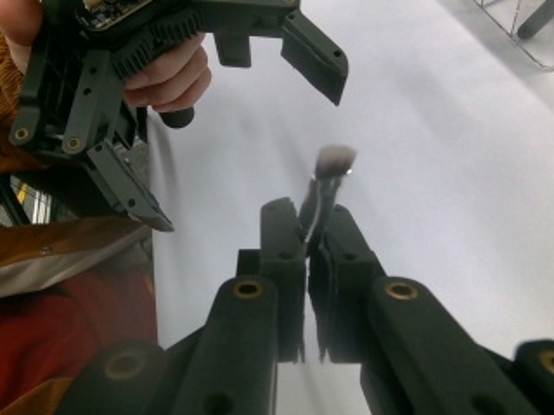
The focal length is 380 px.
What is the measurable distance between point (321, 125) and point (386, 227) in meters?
0.103

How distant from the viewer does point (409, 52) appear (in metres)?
0.305

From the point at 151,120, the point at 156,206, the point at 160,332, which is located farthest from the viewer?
the point at 151,120

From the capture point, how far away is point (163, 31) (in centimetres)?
16.9

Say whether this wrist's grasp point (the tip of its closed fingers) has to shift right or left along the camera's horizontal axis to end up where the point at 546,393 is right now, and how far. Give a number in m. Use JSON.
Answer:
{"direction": "right", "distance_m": 0.030}

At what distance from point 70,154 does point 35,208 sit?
1.407 metres

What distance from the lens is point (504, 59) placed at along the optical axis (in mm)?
274

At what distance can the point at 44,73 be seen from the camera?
0.487 ft

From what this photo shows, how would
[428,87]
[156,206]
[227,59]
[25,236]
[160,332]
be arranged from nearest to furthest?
[156,206] → [227,59] → [160,332] → [428,87] → [25,236]

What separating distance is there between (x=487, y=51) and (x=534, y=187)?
119 millimetres

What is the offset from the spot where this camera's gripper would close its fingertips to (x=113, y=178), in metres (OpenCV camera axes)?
(-0.066, -0.017, 0.024)

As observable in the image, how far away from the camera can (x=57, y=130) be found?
15.4cm

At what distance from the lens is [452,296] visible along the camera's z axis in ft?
0.696

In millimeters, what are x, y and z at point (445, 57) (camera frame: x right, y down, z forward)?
(130, -116, 291)

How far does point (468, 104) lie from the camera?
0.874 ft

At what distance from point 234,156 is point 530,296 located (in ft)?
0.732

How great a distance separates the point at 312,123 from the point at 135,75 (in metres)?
0.156

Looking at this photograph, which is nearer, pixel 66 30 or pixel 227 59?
pixel 66 30

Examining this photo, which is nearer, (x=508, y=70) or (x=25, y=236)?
(x=508, y=70)

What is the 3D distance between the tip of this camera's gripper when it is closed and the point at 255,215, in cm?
16.9

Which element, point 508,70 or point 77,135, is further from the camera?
point 508,70

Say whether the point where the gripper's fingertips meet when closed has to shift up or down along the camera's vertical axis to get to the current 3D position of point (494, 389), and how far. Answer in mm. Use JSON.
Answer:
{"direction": "down", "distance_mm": 17}

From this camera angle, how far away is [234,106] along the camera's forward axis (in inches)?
13.52

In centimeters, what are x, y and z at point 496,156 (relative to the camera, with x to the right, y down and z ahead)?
(14.0, -3.3, 24.2)

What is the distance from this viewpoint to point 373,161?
26.9 cm

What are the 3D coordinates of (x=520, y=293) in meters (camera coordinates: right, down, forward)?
(0.130, 0.046, 0.203)

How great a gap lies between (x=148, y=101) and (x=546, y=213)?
0.234m
